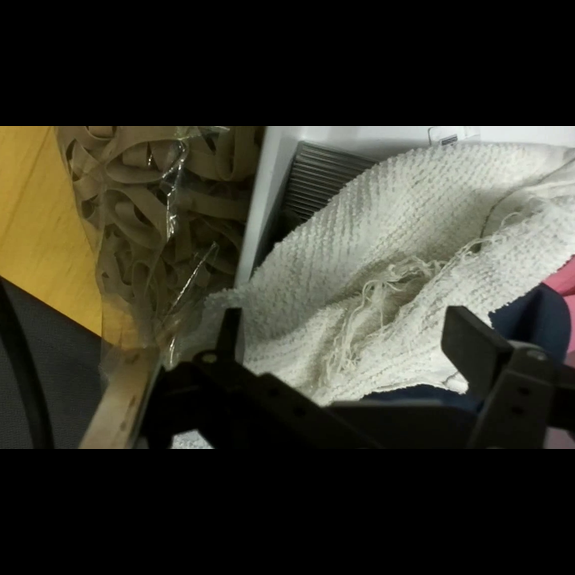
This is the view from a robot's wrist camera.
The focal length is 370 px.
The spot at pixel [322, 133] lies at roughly 267 mm from the camera.
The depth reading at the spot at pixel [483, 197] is 218 mm.
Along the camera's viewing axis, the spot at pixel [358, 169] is 270 mm out.
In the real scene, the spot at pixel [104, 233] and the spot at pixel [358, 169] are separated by 183 mm, point to point.
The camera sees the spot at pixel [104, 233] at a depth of 245 mm.
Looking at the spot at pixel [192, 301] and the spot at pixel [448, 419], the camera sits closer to the spot at pixel [448, 419].
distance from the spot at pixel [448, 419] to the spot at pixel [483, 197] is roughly 174 mm
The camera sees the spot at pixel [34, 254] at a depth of 362 mm.
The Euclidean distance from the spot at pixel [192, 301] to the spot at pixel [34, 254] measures 228 mm.
